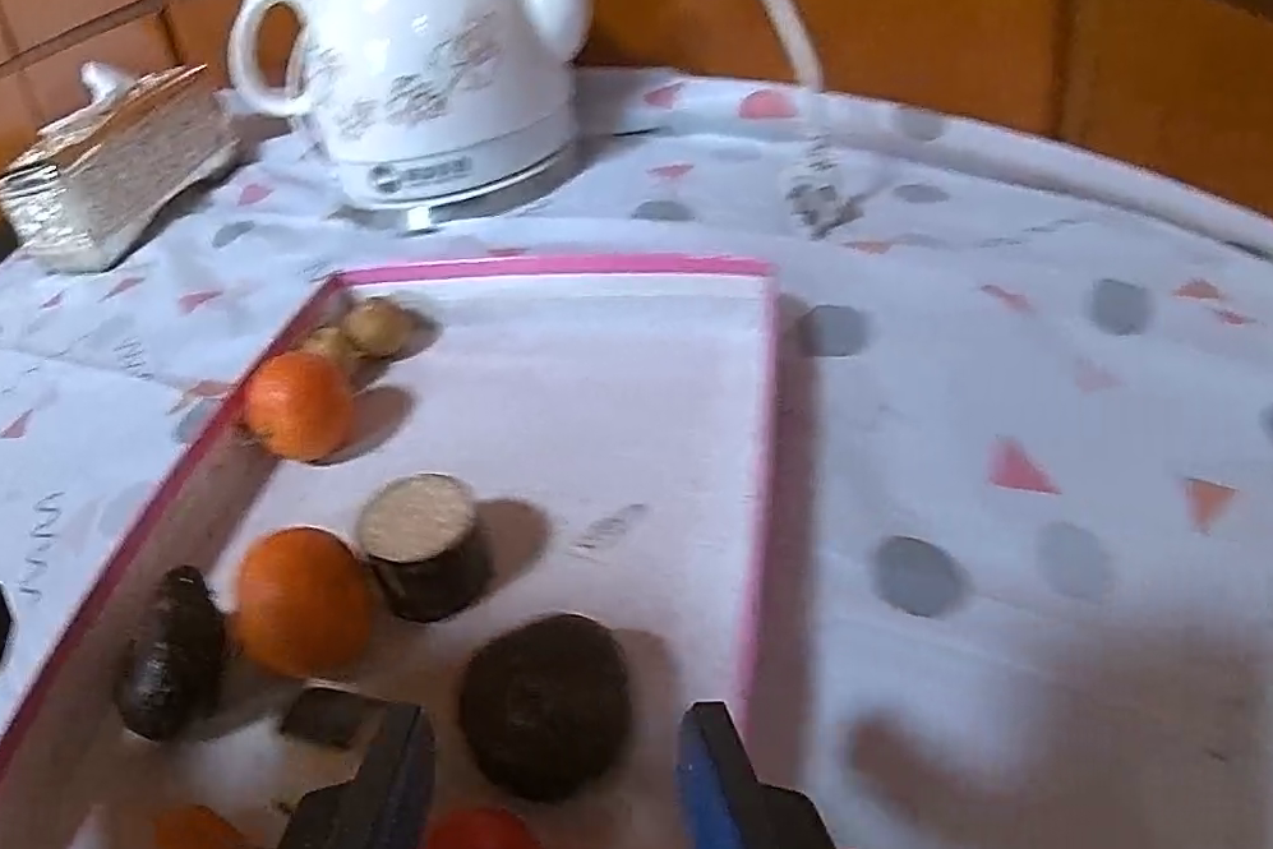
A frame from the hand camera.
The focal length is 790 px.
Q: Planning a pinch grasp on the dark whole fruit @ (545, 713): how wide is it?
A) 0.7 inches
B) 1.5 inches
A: B
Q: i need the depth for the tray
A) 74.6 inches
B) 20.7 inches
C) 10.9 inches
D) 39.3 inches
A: C
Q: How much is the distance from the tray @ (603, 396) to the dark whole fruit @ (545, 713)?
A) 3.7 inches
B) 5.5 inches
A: B
